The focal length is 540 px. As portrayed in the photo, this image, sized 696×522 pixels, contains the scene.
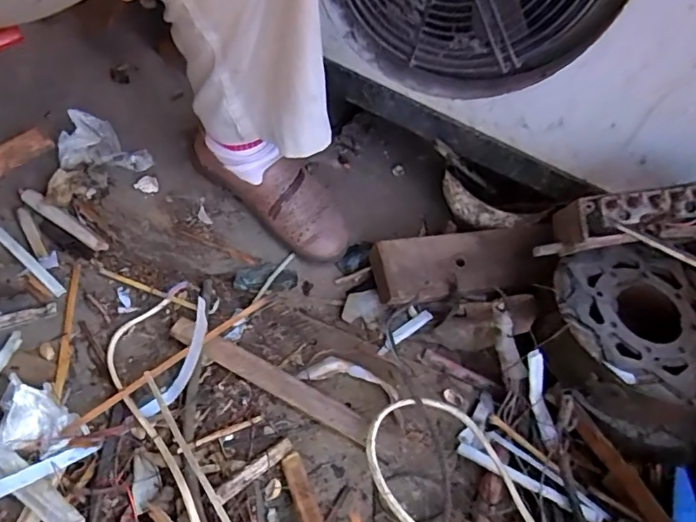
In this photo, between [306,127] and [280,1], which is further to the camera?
[306,127]

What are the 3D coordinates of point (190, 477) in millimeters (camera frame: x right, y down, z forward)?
(-134, 184, 441)

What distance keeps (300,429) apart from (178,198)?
31.9cm

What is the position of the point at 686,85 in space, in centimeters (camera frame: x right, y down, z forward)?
(26.7, -14.1, 50.0)

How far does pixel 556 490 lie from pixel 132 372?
1.302 feet

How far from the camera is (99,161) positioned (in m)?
0.649

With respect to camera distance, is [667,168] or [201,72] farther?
[667,168]

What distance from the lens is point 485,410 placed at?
54.9 cm

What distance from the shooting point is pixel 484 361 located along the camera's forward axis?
1.926ft

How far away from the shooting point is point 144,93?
74.6 cm

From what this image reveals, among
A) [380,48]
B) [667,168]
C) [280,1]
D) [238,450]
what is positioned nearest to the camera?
[280,1]

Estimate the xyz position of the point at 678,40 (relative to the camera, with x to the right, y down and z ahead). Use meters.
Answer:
(0.256, -0.175, 0.491)

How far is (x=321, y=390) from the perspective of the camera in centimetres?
52.3

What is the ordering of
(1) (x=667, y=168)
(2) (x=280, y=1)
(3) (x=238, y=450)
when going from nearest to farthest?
1. (2) (x=280, y=1)
2. (3) (x=238, y=450)
3. (1) (x=667, y=168)

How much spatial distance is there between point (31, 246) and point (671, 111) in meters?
0.633

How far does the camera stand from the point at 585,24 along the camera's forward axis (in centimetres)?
52.1

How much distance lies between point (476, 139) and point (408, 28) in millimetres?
142

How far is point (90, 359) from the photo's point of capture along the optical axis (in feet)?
1.652

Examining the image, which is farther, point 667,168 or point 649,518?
point 667,168

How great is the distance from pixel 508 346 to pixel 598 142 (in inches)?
8.58

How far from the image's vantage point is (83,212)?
59.6cm

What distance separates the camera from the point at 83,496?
42.3 centimetres

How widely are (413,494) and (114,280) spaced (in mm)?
366
